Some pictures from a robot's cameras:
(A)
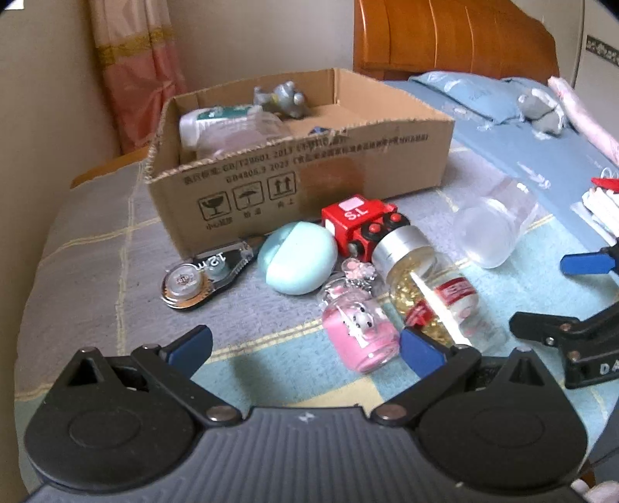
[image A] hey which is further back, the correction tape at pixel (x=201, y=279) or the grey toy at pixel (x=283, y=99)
The grey toy is deeper.
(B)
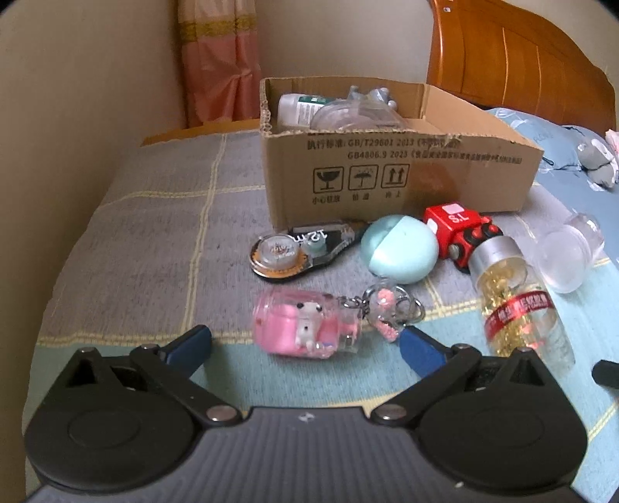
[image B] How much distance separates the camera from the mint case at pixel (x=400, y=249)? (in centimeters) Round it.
Looks like 17 cm.
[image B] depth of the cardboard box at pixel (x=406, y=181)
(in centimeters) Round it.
19 cm or so.
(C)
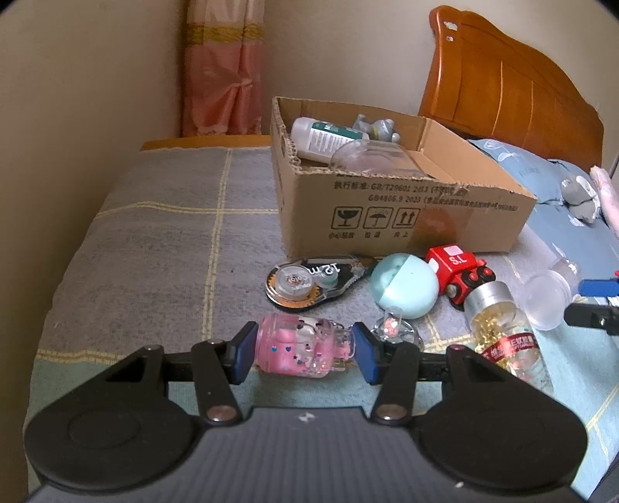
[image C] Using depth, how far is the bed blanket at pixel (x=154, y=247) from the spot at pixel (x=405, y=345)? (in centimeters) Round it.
20 cm
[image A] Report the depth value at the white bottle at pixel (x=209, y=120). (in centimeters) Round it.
Around 26 cm.
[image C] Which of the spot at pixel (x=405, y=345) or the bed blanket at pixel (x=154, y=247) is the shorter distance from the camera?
The spot at pixel (x=405, y=345), by the look of it.
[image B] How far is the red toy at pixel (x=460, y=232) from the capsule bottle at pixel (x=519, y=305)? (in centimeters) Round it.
About 8 cm.
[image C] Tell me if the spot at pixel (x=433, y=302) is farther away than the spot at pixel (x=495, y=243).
nope
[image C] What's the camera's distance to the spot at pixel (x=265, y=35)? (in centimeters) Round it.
I'd say 84 cm.
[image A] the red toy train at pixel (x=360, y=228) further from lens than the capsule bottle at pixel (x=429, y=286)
yep
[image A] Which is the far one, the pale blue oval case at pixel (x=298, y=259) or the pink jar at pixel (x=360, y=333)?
The pale blue oval case.
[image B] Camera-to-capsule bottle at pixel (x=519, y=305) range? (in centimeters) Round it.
Looks like 12 cm.
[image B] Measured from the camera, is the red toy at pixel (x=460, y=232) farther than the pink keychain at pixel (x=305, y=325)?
yep
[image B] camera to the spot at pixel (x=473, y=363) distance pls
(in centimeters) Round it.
8 cm from the camera.
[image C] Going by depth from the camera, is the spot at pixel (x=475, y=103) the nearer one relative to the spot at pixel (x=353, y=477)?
nope
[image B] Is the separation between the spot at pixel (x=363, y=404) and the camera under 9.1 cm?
nope
